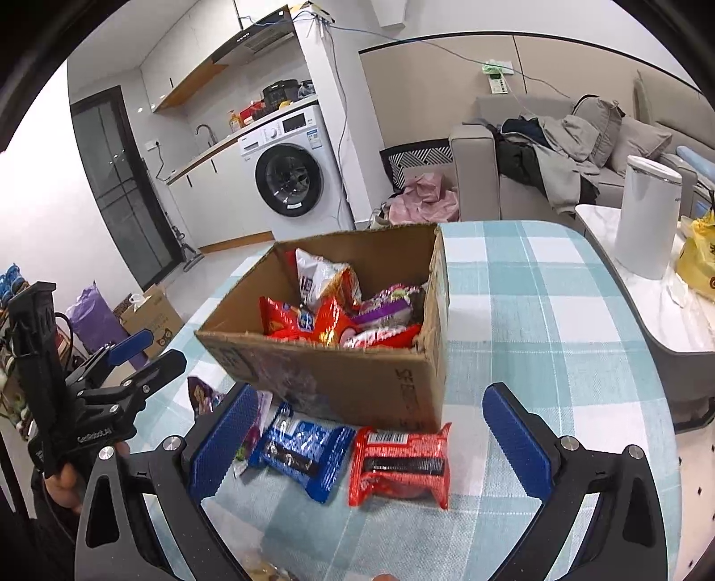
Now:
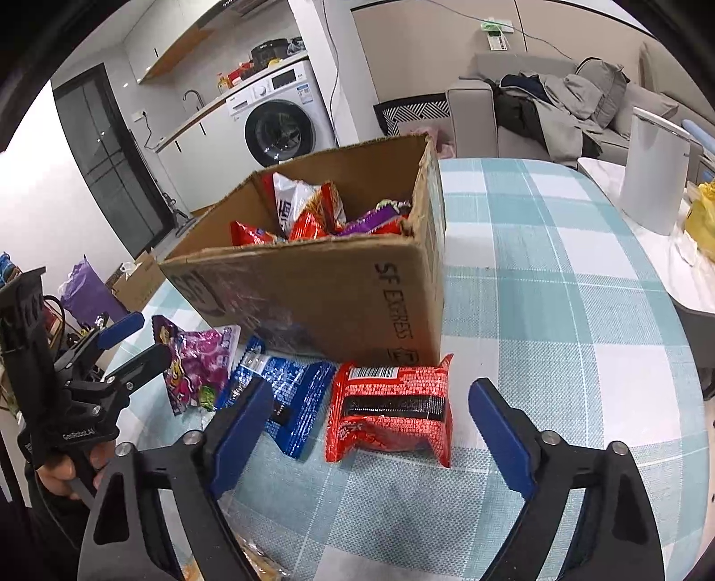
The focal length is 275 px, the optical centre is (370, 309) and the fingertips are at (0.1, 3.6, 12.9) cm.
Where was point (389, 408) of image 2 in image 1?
[401, 466]
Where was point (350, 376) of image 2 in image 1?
[368, 440]
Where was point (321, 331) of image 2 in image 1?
[343, 403]
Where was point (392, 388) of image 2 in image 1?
[403, 451]
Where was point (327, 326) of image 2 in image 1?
[351, 402]
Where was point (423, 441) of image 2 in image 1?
[427, 490]
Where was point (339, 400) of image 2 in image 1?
[359, 458]
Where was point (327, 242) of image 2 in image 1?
[359, 352]
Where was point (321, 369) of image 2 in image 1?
[343, 432]
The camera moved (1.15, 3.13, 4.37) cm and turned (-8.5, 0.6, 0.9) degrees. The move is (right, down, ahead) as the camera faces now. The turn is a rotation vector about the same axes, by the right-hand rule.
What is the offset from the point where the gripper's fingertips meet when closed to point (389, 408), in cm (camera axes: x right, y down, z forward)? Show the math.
Same point in image 1: (401, 466)
Lens distortion: too large to triangulate
Depth by eye ≈ 15.0 cm
Right of the camera ≈ 1.1 cm
Down from the camera ≈ 5.6 cm
From the fingertips = (right, down, depth) - fingertips = (1.1, 5.6, 15.0) - (0.1, 3.6, 12.9) = (1.0, 2.0, 2.1) cm
If I closed now, would that point be between the fingertips? no
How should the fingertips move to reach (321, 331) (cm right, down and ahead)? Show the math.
Same point in image 1: (343, 403)
Lens distortion: too large to triangulate
Depth by eye ≈ 18.1 cm
Right of the camera = (x - centre x) · depth / focal length = (321 - 370) · 18.1 / 275 = -3.2 cm
Down from the camera = (y - centre y) · depth / focal length = (331 - 309) · 18.1 / 275 = 1.4 cm
From the fingertips = (right, down, depth) - fingertips = (-3.2, 1.4, 18.1) - (0.1, 3.6, 12.9) = (-3.3, -2.2, 5.2) cm
If I closed now, would that point be between the fingertips? no
